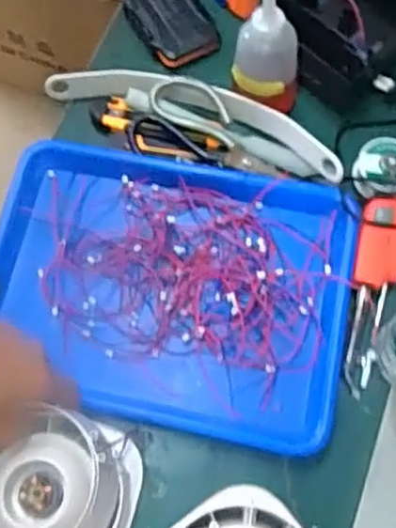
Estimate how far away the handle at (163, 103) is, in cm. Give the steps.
Edges: (52, 74), (343, 166)
Physical size ~ 31.0 cm
Apparent size = sqrt((343 - 52)**2 + (166 - 74)**2) = 305 px
Focal length ~ 670 px
Depth = focal length * physical size / apparent size = 670 * 31.0 / 305 = 68.1 cm
